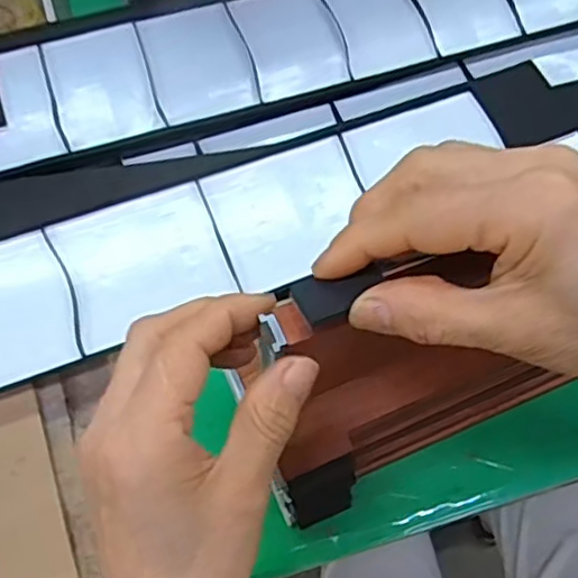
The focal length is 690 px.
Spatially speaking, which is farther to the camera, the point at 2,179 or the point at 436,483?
the point at 2,179

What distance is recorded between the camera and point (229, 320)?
23.0 cm

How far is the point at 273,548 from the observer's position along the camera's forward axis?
370mm

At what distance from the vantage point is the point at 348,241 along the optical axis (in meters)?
0.217

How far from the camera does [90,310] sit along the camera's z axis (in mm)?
420

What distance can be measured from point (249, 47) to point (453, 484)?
321 mm

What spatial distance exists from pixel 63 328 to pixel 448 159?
276mm

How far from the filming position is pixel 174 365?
214mm

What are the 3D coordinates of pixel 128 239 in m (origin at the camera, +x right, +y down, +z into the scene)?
(-0.098, -0.029, 0.439)

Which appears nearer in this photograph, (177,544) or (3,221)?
(177,544)

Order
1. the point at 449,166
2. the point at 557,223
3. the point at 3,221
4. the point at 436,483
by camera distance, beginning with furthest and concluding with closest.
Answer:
the point at 3,221
the point at 436,483
the point at 449,166
the point at 557,223

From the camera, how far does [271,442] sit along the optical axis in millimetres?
223

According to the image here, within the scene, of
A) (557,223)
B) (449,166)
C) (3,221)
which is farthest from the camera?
(3,221)

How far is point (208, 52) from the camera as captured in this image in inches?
19.39

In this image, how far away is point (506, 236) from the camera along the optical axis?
0.631 feet

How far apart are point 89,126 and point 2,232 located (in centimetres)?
9.1

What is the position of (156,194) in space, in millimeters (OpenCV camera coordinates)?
(-83, -59, 457)

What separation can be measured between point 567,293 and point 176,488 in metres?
0.129

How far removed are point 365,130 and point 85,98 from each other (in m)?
0.186

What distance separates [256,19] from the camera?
50.2 cm

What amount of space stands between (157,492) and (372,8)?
40.9 centimetres

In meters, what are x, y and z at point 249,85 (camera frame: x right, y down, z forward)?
(-0.025, -0.135, 0.483)

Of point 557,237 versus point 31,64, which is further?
point 31,64
